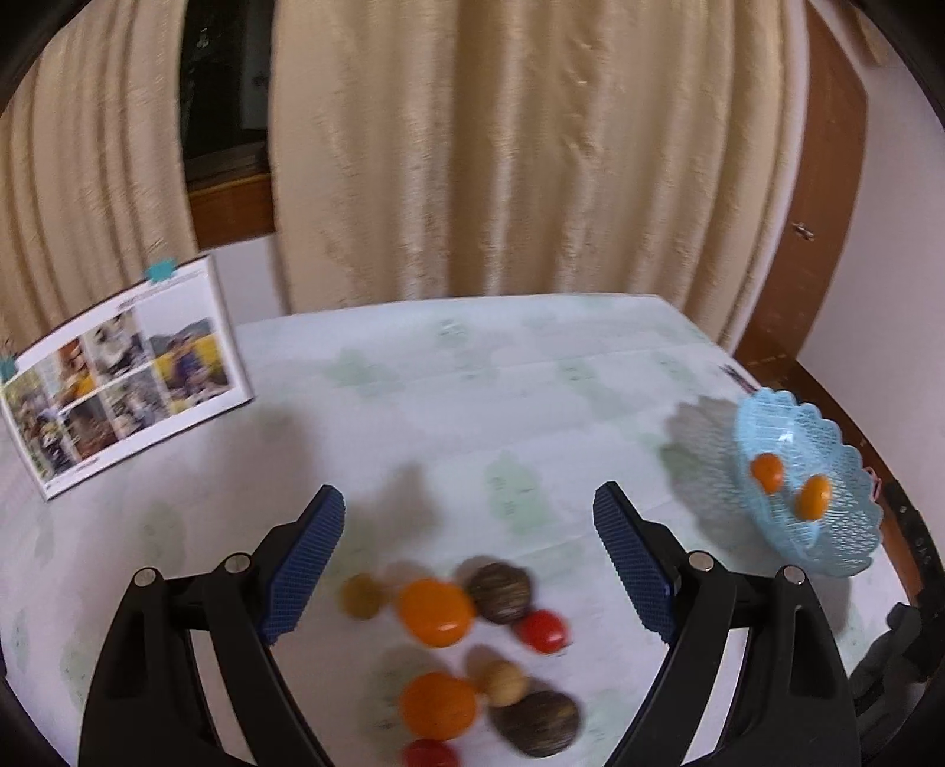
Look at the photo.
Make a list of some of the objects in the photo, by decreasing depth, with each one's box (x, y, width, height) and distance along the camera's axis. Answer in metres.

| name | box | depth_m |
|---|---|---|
| orange fruit | [751, 453, 33, 42] | 0.234 |
| dark brown mushroom | [466, 562, 66, 63] | 0.178 |
| red cherry tomato | [516, 609, 54, 45] | 0.160 |
| orange fruit | [397, 578, 78, 70] | 0.160 |

